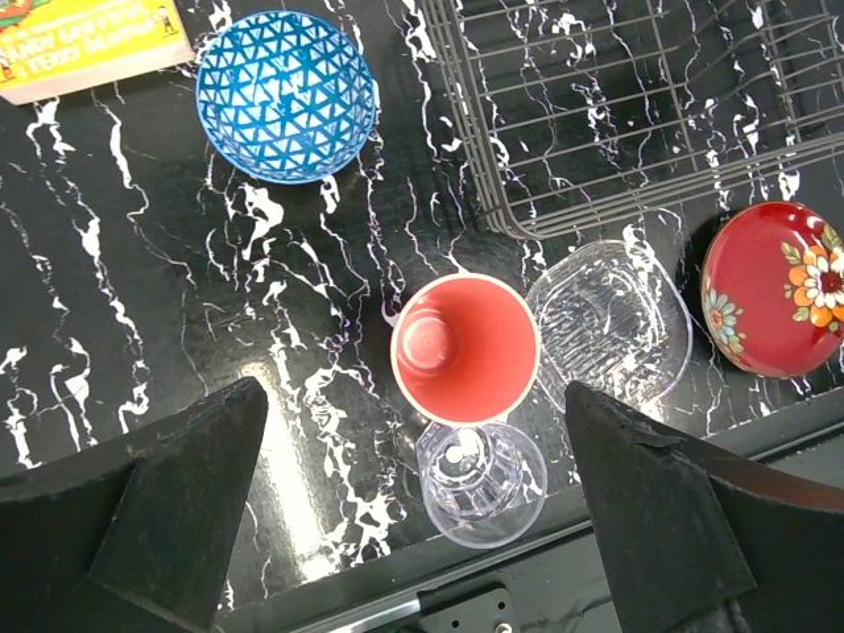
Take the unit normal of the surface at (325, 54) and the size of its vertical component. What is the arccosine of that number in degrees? ~71 deg
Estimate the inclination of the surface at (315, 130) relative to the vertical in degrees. ~77 deg
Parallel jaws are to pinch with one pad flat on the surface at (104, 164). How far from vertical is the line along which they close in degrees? ~0 deg
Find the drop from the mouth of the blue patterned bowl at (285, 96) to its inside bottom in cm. ~4.8 centimeters
